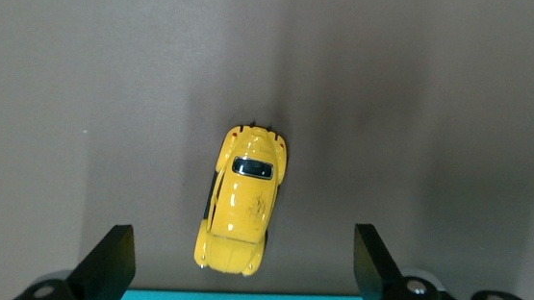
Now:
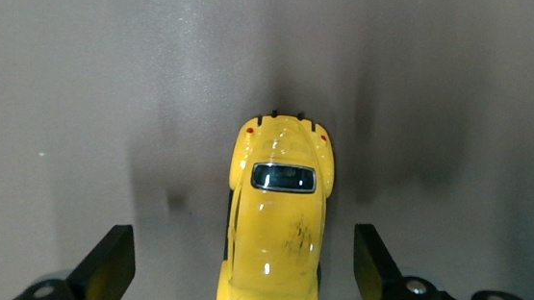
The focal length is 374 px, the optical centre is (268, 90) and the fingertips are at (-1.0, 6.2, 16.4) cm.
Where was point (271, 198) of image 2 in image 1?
[242, 179]
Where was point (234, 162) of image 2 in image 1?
[221, 154]
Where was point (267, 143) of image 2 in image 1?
[245, 144]
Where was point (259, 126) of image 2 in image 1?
[240, 132]
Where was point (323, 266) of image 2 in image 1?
[270, 231]
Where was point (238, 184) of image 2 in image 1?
[222, 168]
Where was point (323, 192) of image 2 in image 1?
[276, 181]
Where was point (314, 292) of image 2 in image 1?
[261, 246]
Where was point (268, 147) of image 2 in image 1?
[245, 147]
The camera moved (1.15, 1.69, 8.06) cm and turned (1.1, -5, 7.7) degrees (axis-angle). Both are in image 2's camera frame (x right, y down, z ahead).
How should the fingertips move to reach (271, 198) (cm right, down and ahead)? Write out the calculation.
Match in image 1: (242, 179)
Lens distortion: small, but the point shifts too little to triangulate reliably
Depth ≈ 14.3 cm
Right of the camera = (x - centre x) * depth / focal length = (271 - 268) * 14.3 / 374 = 0.1 cm
Down from the camera = (y - centre y) * depth / focal length = (198 - 90) * 14.3 / 374 = 4.1 cm
Offset = (right, down, depth) - fingertips = (0.1, 4.1, 14.3) - (-1.0, 6.2, 16.4) = (1.1, -2.1, -2.1) cm
Between the fingers? no
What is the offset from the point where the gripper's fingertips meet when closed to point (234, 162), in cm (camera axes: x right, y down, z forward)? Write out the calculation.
Match in image 1: (221, 154)
Lens distortion: small
Without the rotation = (221, 154) rotated by (-1.1, 5, -7.7) degrees = (263, 165)
Parallax in x = 263 - 234 = 29 px
Pixels from centre = 263 - 268 = -5 px
Depth = (focal length * move right - pixels from centre * move ahead) / parallax = (374 * 1.15 - (-5) * 8.06) / 29 = (430.1 - (-40.3)) / 29 = 470.4 / 29 = 16.2 cm
Right of the camera = (x - centre x) * depth / focal length = (234 - 268) * 16.2 / 374 = -1.5 cm
Down from the camera = (y - centre y) * depth / focal length = (162 - 90) * 16.2 / 374 = 3.1 cm
Offset = (right, down, depth) - fingertips = (-1.5, 3.1, 16.2) - (-1.0, 6.2, 16.4) = (-0.5, -3.1, -0.2) cm
Between the fingers? no
